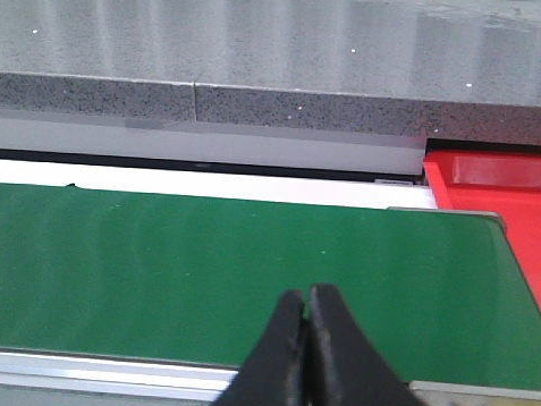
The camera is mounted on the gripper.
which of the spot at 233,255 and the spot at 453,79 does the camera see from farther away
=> the spot at 453,79
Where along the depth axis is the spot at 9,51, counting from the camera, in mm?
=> about 592 mm
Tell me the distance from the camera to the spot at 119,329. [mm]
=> about 276 mm
